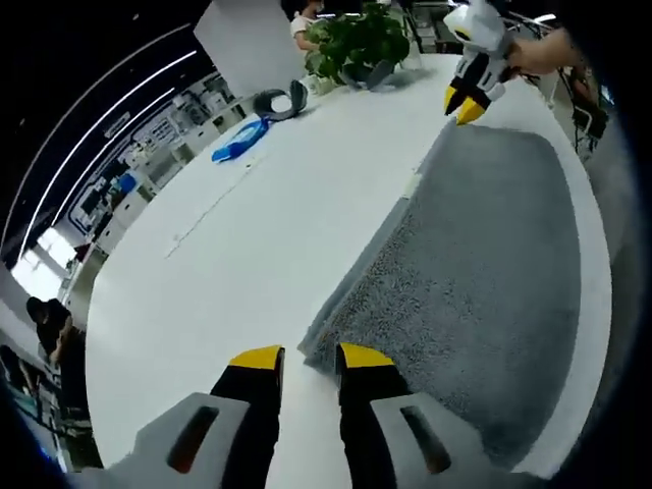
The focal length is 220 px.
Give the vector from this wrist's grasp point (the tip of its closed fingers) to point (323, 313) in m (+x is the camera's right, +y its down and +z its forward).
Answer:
(0.007, -0.002, 0.031)

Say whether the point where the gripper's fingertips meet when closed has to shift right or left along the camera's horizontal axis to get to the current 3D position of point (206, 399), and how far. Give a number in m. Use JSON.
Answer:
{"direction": "left", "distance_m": 0.035}

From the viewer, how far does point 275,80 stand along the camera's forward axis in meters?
2.350

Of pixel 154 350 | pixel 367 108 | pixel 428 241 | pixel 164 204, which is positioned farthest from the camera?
pixel 164 204

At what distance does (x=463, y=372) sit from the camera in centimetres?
9.0

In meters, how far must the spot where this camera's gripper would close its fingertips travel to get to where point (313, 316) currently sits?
0.033

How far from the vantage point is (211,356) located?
0.164 metres

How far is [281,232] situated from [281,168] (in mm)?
151

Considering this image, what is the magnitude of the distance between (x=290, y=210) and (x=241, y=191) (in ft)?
0.450

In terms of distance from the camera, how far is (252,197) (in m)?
0.306

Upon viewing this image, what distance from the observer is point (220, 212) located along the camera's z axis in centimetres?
31.9

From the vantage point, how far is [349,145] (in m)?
0.298

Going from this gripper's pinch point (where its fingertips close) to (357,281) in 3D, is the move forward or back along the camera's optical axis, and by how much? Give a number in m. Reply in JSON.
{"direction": "forward", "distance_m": 0.037}

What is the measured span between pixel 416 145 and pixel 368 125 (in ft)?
0.386

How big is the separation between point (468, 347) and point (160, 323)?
0.325 meters

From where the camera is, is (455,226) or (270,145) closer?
(455,226)

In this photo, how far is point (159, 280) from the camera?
0.278 meters

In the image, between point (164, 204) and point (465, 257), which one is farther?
point (164, 204)

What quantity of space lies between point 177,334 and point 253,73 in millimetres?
3468

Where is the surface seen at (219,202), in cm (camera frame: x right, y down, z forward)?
(-17.3, -8.0, 34.7)

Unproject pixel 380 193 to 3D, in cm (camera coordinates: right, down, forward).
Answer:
(6.5, -5.6, 21.1)

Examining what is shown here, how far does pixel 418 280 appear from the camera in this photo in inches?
5.52

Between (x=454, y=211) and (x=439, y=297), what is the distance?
0.277 feet

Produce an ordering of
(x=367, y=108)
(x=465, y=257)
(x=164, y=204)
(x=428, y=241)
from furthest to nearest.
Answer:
(x=164, y=204)
(x=367, y=108)
(x=428, y=241)
(x=465, y=257)

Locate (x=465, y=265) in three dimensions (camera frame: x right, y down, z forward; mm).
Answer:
(107, 13, 130)

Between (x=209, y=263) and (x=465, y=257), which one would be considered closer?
(x=465, y=257)

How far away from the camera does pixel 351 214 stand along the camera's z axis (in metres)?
0.207
